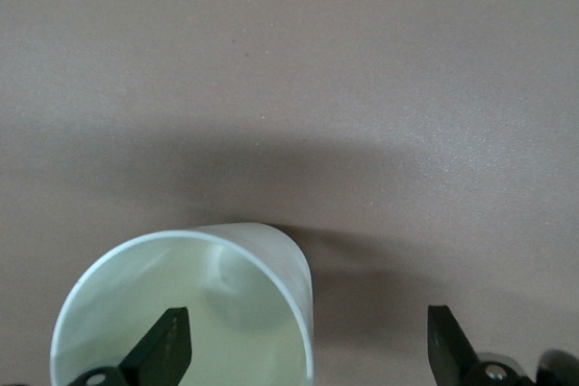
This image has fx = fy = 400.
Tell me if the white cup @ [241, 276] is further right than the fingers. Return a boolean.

False

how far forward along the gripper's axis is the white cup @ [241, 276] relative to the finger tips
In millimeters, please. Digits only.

30

